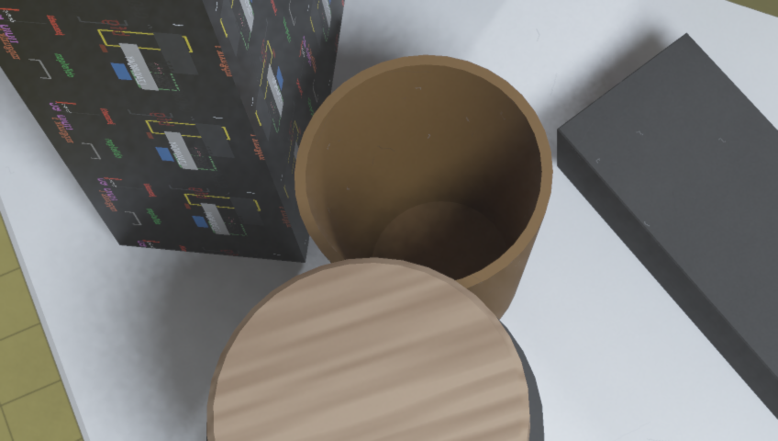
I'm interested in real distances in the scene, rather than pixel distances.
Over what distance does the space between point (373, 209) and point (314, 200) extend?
59 mm

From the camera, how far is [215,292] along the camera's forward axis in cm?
58.2

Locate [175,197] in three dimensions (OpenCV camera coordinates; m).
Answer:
(-0.062, -0.007, 0.538)

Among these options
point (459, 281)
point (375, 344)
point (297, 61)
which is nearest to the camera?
point (375, 344)

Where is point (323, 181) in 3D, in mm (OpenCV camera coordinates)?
(-19, -11, 521)

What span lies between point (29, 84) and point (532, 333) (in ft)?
0.60

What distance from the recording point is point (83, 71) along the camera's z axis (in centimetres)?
45.8

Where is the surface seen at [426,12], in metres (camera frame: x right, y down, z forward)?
(0.012, -0.069, 0.609)

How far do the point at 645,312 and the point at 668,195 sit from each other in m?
0.04

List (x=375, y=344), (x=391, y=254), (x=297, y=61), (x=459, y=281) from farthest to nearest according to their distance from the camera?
(x=391, y=254) → (x=297, y=61) → (x=459, y=281) → (x=375, y=344)

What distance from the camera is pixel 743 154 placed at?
1.802 ft

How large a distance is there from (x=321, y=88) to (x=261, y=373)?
16.4 cm

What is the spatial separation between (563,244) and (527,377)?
13.2cm

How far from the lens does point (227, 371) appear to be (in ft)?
1.44

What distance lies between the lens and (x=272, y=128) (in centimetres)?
50.8

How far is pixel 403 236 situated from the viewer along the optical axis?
1.899ft

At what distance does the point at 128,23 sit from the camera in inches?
16.85

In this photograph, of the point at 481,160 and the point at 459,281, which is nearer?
the point at 459,281

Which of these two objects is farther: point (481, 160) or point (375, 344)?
point (481, 160)

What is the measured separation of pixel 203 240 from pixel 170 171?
5.9 centimetres

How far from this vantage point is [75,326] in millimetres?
582

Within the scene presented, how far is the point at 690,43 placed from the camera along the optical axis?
0.56m
